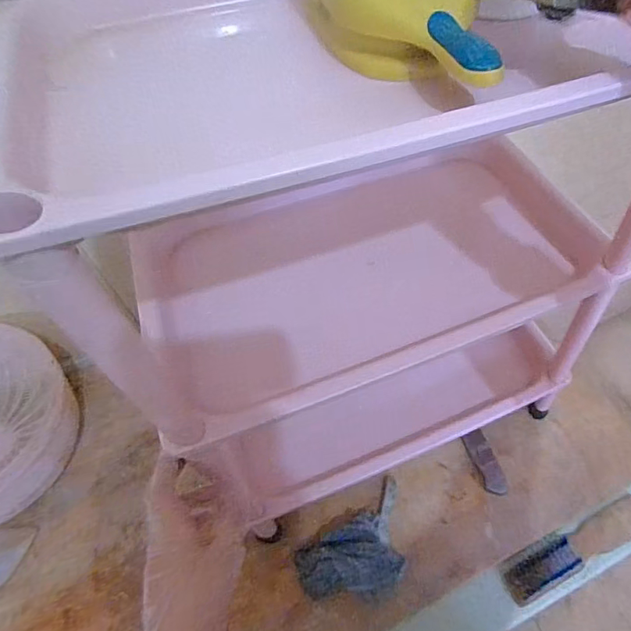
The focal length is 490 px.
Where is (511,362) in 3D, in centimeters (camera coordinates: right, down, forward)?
(27.0, 6.4, 63.0)

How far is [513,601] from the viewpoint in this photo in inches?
22.27

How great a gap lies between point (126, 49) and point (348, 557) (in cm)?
54.5

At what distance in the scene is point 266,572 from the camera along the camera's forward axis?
610mm

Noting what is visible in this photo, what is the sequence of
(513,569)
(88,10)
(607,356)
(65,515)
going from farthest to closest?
1. (607,356)
2. (65,515)
3. (513,569)
4. (88,10)

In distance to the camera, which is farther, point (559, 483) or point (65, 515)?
point (65, 515)

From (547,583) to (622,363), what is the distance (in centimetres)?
101.6

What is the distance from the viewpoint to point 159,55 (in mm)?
399

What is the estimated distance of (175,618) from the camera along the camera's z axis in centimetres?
35.1

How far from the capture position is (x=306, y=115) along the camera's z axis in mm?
461

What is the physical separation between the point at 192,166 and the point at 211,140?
29 millimetres

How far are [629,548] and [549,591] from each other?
11.8cm

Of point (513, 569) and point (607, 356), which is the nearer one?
point (513, 569)

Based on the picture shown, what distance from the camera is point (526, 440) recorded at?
643mm

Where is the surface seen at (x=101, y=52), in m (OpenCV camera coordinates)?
(-0.151, -0.193, 0.371)

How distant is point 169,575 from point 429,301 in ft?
1.016

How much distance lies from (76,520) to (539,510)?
0.598m

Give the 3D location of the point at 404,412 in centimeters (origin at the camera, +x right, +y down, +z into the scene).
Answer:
(12.8, 13.1, 66.4)

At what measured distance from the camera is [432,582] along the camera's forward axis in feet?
1.925

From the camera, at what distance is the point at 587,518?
0.587 metres

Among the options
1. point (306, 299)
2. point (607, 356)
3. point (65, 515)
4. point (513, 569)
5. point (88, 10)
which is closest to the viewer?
point (88, 10)

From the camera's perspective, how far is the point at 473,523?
1.996ft
